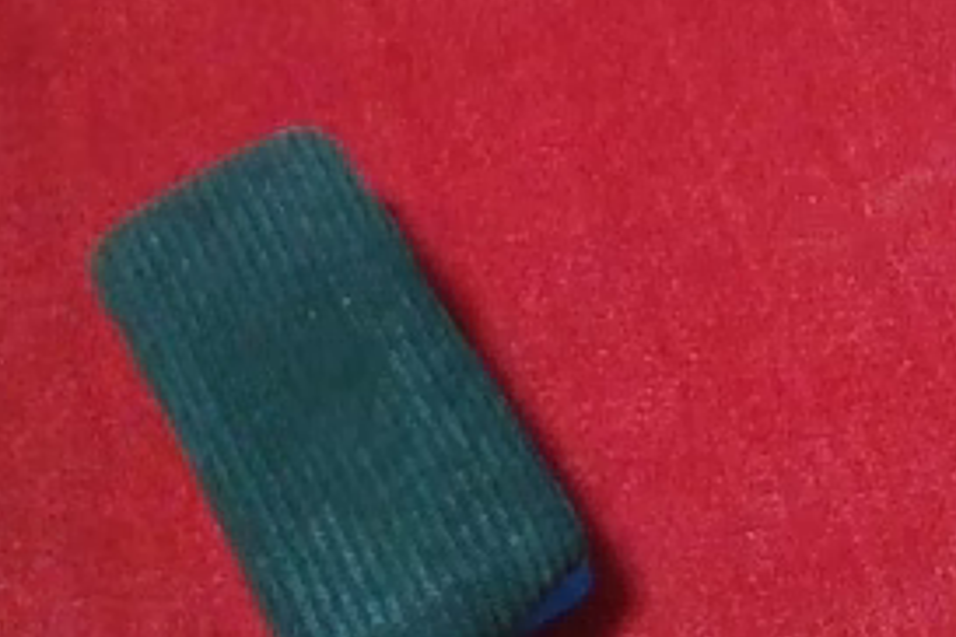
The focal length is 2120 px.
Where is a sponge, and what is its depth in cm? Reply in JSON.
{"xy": [341, 421], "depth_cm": 38.1}
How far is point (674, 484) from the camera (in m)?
0.405
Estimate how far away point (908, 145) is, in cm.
44.7
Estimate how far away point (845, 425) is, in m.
0.411
